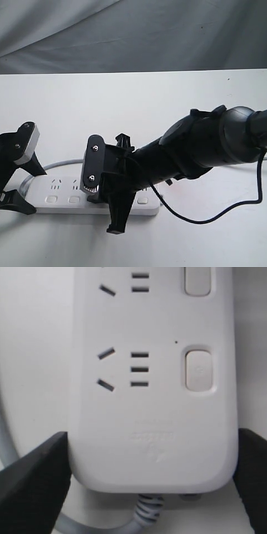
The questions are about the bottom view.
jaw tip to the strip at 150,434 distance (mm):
17
